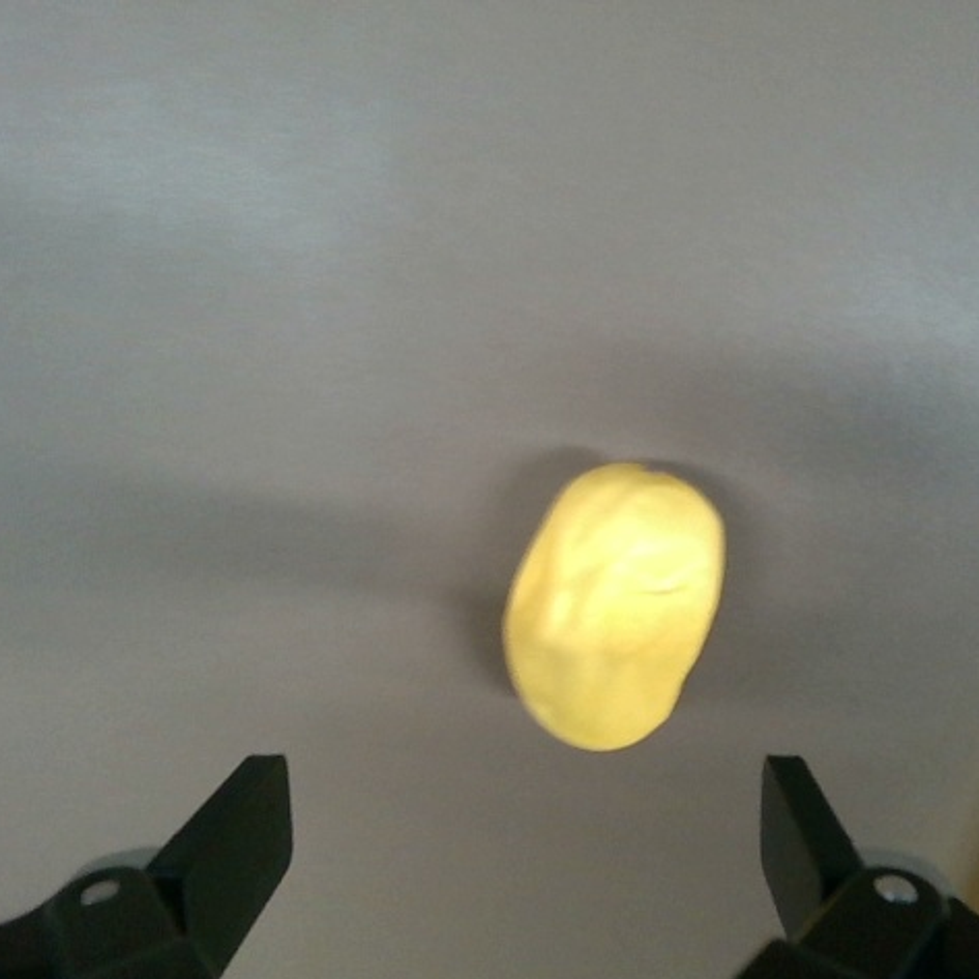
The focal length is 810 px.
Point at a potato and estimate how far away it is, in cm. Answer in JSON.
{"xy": [613, 601], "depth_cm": 22.8}
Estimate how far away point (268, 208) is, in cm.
24.6
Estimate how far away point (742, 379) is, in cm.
26.2
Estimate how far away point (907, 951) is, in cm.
9.3
